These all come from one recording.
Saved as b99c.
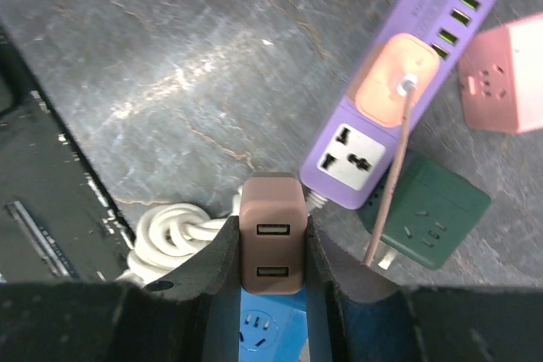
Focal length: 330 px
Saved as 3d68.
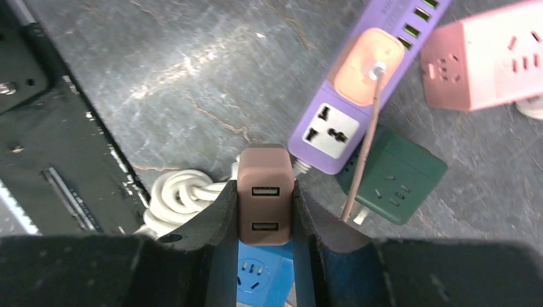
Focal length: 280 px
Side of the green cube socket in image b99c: right.
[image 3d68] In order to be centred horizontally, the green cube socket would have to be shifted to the left.
